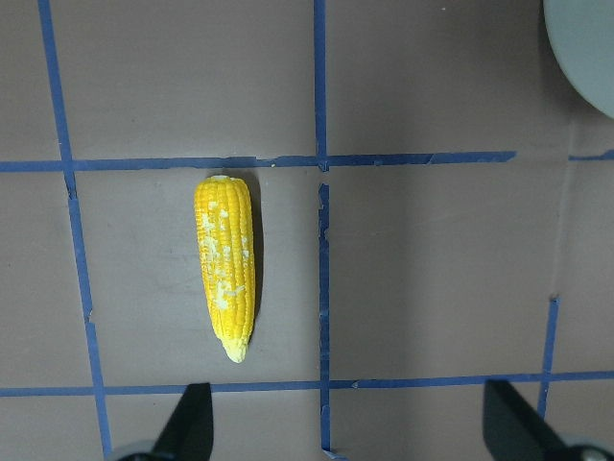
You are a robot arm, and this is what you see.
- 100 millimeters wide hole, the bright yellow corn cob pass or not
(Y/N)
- Y
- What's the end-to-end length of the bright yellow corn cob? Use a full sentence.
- The overall length of the bright yellow corn cob works out to 181 millimeters.
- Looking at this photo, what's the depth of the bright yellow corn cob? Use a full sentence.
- The bright yellow corn cob appears at a camera distance of 380 millimeters.
